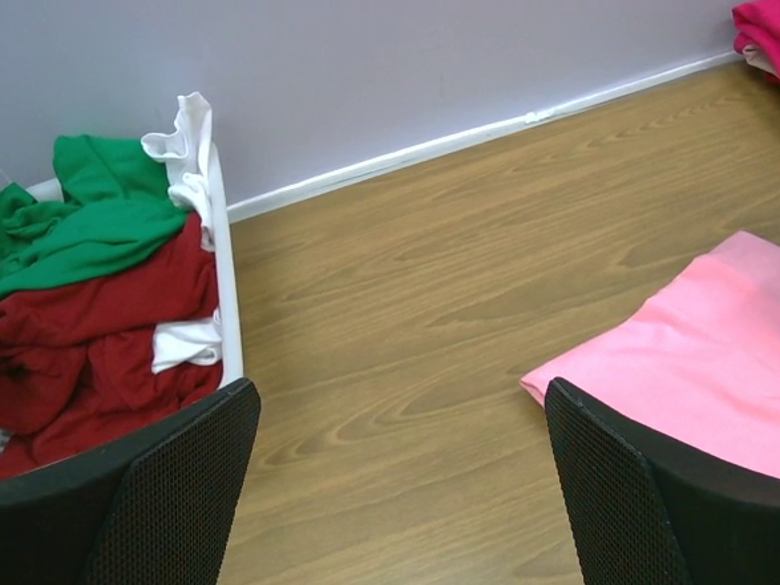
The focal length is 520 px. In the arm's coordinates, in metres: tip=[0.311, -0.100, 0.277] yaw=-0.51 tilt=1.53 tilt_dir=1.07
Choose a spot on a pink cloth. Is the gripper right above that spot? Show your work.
Pink cloth: at (716, 366)
Where the gripper would land: (471, 583)
Gap right in the picture ≈ 0.200 m
Gap up in the picture ≈ 0.142 m
Picture right, in the arm's axes = (cos(yaw), sin(yaw)) = (cos(-0.51), sin(-0.51)) = (0.873, -0.488)
Picture up, in the arm's axes = (-sin(yaw), cos(yaw)) = (0.488, 0.873)
Move = gap right · picture right + gap up · picture up = 0.200 · (0.873, -0.488) + 0.142 · (0.488, 0.873) = (0.244, 0.026) m
Target = tip + move = (0.311, -0.100) + (0.244, 0.026) = (0.555, -0.074) m
Length of the move = √(0.244² + 0.026²) = 0.245 m
Lined up (within 0.02 m)? 0.245 ≥ 0.02, so no
